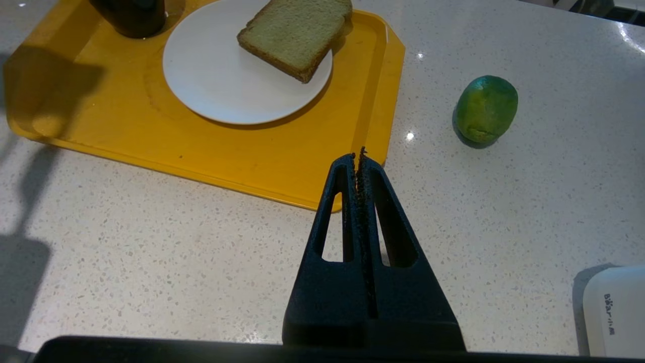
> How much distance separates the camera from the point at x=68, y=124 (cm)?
About 36.9 centimetres.
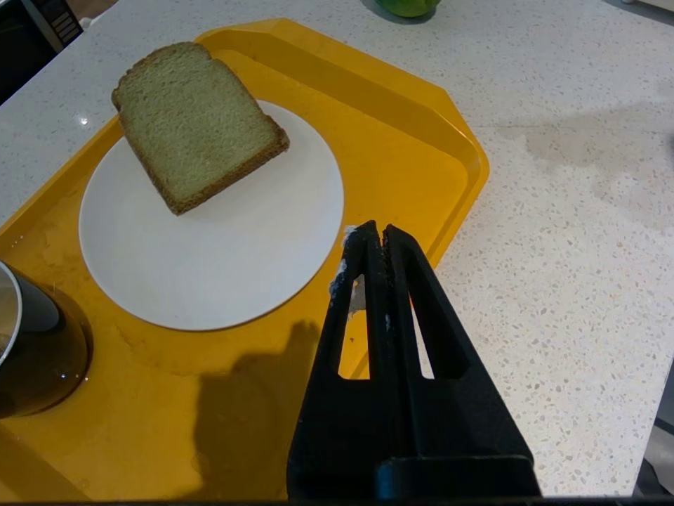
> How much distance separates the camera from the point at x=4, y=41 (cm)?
About 128.7 centimetres.
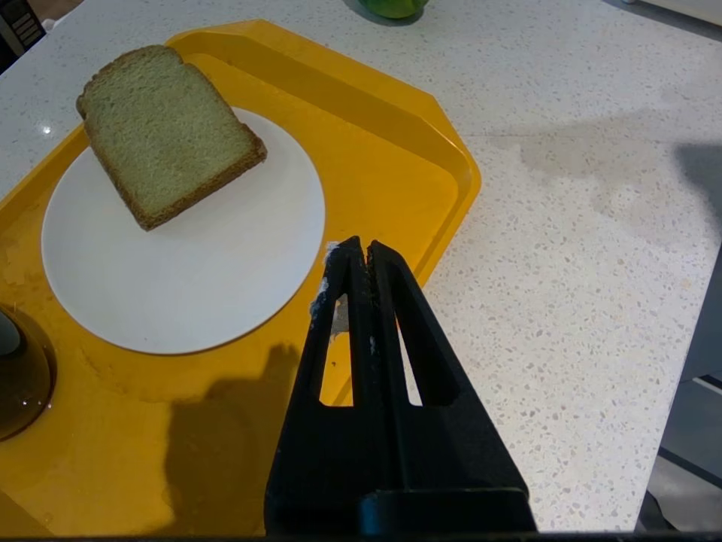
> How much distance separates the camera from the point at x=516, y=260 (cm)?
About 36.5 centimetres.
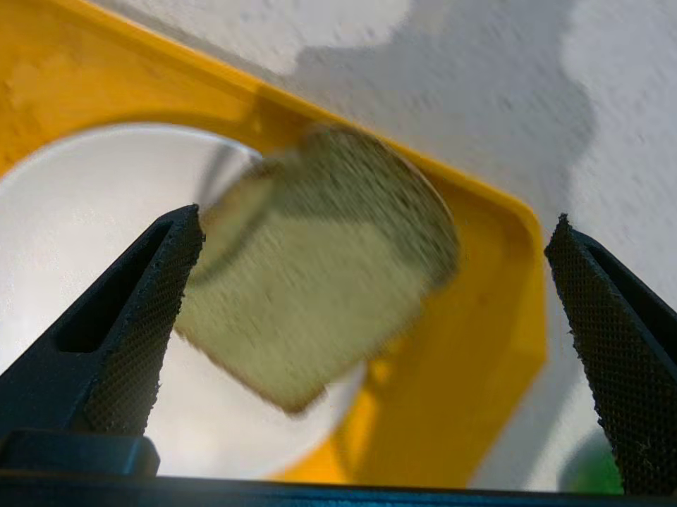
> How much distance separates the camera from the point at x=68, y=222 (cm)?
About 20.1 centimetres.
